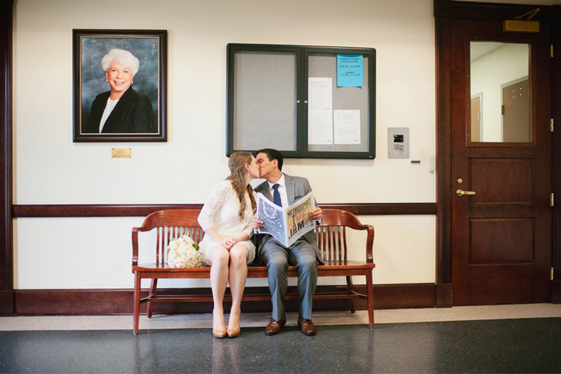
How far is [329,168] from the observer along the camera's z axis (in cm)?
338

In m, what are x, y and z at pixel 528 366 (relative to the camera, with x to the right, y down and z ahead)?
(1.38, 1.00, 2.23)

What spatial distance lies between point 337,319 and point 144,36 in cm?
273

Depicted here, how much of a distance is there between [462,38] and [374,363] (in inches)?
110

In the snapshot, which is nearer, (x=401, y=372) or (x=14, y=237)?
(x=401, y=372)

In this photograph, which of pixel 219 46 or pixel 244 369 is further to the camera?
pixel 219 46

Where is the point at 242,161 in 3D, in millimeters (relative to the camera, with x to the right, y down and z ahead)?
(-280, -188, 2945)

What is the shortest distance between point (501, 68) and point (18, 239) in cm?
433

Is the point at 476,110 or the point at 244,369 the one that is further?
the point at 476,110

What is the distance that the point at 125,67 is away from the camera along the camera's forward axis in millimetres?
3258

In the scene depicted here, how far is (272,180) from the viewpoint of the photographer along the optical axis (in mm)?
3090

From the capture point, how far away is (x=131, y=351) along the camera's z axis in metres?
2.45

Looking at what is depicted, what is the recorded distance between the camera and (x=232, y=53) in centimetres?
327

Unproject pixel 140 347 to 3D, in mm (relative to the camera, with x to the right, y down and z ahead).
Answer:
(-871, 1004, 2498)

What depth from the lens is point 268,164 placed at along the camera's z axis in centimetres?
304

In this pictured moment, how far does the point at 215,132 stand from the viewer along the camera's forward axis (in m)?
3.31

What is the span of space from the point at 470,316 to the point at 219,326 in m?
1.97

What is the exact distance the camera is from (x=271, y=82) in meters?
3.32

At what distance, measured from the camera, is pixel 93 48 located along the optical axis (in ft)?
10.6

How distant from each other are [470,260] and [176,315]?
8.28 ft

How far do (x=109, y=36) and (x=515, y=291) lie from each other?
160 inches
